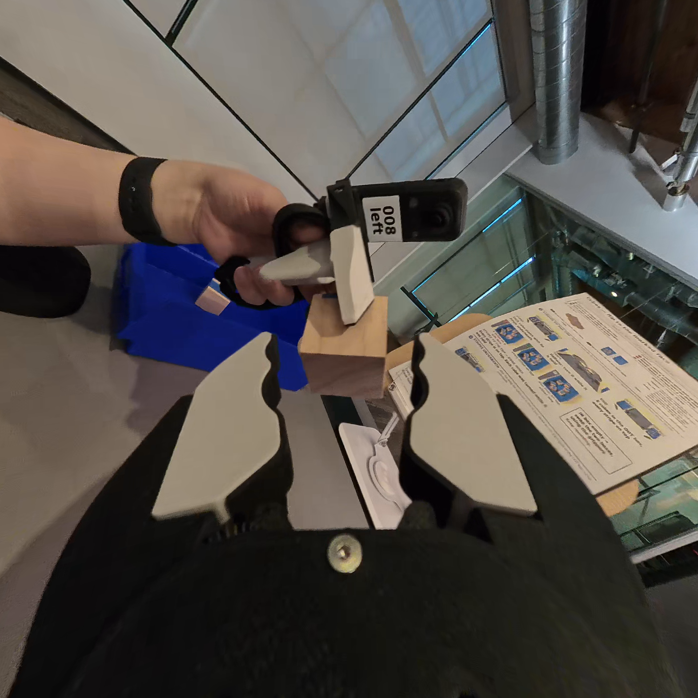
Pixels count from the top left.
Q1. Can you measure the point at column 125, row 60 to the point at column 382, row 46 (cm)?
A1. Around 179.8 cm.

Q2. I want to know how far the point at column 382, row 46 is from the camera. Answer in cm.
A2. Close to 227.1 cm.

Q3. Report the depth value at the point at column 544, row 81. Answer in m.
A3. That's 2.276 m.

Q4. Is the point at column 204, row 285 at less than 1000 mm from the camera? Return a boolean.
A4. True

